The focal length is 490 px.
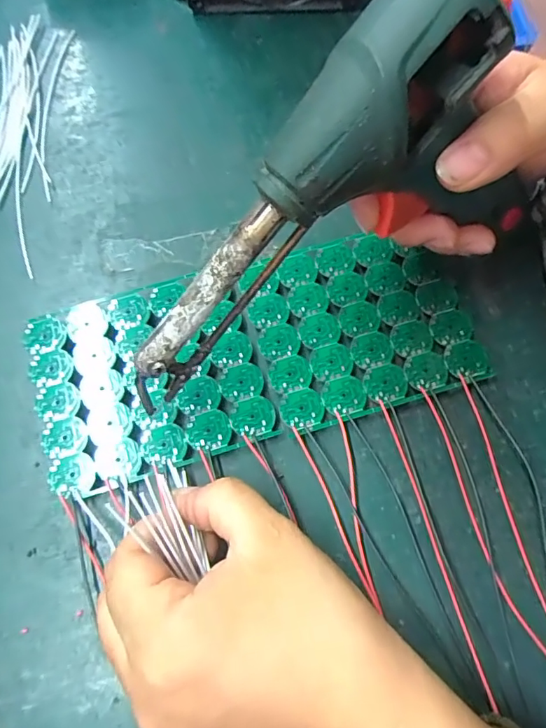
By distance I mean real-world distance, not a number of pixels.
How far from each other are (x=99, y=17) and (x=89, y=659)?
1.302ft

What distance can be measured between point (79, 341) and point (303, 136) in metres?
0.154

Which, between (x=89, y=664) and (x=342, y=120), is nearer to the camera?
(x=342, y=120)

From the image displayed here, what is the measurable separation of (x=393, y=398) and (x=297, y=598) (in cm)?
11.1

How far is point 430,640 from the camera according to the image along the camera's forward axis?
207 mm

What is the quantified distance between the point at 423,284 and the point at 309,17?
0.728 feet

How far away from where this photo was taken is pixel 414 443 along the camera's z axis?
0.238 meters

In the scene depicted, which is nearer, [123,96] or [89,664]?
[89,664]

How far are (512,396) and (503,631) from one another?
0.108 meters

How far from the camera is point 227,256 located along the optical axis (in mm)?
175

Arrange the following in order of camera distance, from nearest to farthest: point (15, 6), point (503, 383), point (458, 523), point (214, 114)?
point (458, 523) → point (503, 383) → point (214, 114) → point (15, 6)

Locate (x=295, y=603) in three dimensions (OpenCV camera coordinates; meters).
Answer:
(0.007, 0.076, 0.155)

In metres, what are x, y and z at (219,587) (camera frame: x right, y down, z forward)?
(-0.017, 0.072, 0.158)

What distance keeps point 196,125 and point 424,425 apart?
229 mm

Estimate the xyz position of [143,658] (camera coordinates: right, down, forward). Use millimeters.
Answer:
(-39, 88, 146)

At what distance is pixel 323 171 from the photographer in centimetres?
15.7

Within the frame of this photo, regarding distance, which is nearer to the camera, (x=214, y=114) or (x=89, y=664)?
(x=89, y=664)

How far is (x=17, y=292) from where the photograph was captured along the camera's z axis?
0.262 m

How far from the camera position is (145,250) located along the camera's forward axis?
27.4 centimetres

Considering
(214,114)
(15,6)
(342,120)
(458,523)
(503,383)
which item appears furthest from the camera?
(15,6)

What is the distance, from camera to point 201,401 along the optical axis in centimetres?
23.6

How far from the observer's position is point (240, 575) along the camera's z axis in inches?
6.34

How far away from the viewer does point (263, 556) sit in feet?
0.549
